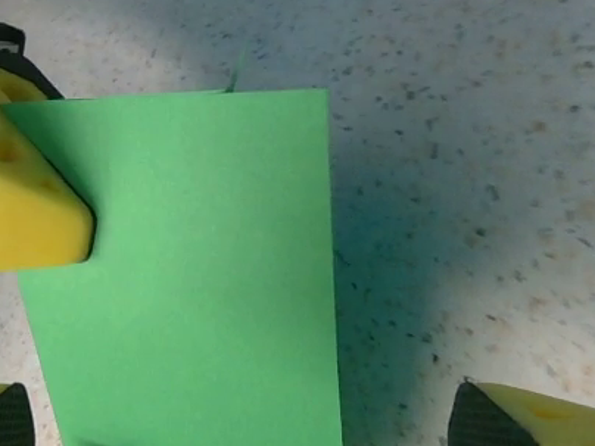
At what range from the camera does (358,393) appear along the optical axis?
173mm

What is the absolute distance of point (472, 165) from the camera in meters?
0.16

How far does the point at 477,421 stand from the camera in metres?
0.09

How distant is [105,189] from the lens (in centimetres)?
13.8

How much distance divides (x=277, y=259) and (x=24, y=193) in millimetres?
63

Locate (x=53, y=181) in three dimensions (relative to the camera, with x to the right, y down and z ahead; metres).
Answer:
(-0.061, -0.010, 0.138)

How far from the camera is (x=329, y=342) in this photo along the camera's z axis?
0.402 ft

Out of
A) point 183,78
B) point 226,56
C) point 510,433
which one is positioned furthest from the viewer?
point 183,78

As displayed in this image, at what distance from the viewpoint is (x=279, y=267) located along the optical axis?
0.402 ft

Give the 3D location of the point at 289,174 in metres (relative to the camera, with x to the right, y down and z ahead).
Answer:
(-0.002, -0.010, 0.115)

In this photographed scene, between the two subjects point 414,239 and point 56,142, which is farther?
point 414,239

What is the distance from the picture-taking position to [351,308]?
18.1 cm

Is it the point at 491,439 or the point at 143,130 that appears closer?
the point at 491,439

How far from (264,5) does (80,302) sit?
147mm

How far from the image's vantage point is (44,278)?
0.513ft

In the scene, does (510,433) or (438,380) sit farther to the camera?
(438,380)

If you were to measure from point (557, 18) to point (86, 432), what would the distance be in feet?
0.56

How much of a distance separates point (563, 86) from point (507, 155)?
21 millimetres

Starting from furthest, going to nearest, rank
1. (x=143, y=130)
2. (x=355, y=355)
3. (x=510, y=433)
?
(x=355, y=355), (x=143, y=130), (x=510, y=433)

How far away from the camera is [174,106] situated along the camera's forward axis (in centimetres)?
12.3

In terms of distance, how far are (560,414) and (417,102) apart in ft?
0.37

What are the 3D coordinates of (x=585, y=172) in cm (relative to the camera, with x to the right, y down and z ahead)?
(6.6, -1.2, 14.1)

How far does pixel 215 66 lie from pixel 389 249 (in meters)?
0.13
